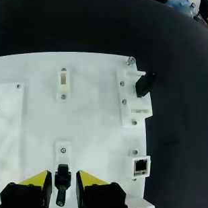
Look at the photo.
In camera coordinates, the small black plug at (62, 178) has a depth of 0.092 m.
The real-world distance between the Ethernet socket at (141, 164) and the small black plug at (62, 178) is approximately 0.082 m.
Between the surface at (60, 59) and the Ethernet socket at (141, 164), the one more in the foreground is the Ethernet socket at (141, 164).
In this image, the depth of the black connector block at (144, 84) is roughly 0.129 m.
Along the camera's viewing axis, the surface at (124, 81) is 0.151 m out.
